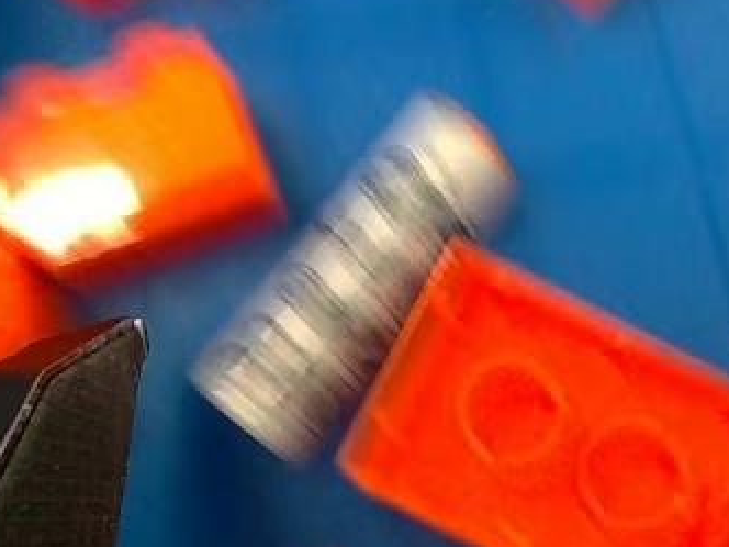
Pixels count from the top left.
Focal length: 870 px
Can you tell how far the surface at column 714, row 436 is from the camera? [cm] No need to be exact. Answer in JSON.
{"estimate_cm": 11}
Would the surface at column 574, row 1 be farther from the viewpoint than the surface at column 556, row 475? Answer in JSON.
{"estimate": true}
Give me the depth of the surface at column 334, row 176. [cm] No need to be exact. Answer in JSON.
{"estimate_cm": 12}
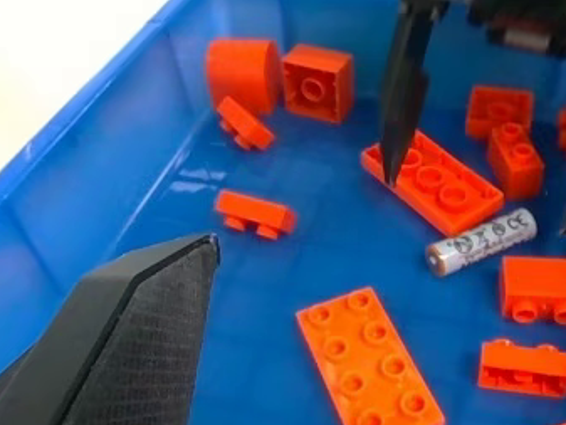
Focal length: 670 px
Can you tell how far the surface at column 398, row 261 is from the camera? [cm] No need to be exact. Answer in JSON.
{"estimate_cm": 27}
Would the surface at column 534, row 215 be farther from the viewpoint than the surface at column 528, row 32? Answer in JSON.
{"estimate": true}
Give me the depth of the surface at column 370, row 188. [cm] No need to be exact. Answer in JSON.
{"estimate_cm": 30}
